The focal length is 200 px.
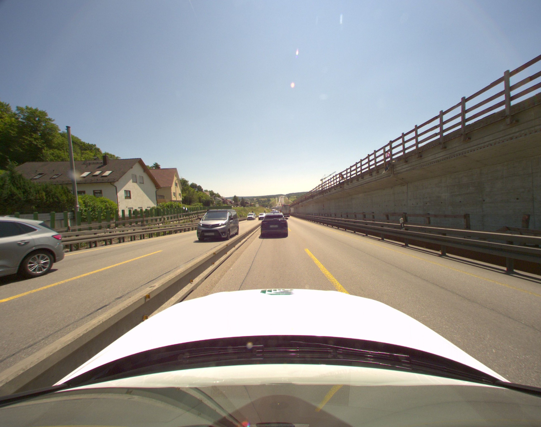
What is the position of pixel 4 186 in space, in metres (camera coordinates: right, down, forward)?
(-18.42, -1.72, 13.82)

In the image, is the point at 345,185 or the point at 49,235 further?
the point at 345,185

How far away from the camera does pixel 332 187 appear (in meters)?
28.7

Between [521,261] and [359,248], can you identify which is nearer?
[521,261]

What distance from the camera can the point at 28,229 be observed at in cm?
610

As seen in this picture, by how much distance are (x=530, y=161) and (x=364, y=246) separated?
21.1 ft

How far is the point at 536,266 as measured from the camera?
5.19m

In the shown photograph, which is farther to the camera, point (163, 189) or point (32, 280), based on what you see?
point (163, 189)

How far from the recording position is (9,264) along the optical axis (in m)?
4.79

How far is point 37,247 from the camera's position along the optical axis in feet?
17.6

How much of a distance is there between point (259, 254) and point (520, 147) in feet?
32.8

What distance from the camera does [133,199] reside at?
33.4 metres

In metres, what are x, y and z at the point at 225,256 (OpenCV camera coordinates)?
(-1.66, 1.49, 6.90)

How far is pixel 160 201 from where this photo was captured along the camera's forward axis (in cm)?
4263

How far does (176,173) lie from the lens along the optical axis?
55.1 m

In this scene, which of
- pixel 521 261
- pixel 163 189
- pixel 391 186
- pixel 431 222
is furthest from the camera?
pixel 163 189

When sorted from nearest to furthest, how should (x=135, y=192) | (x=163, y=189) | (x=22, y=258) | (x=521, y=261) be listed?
1. (x=22, y=258)
2. (x=521, y=261)
3. (x=135, y=192)
4. (x=163, y=189)

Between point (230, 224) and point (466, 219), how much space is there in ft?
41.8

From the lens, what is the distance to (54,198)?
1714 cm

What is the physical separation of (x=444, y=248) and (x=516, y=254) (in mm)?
2486

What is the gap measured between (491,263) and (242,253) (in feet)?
25.6

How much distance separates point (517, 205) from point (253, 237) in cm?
1237

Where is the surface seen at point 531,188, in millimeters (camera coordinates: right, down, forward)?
(9310, -840, 7322)
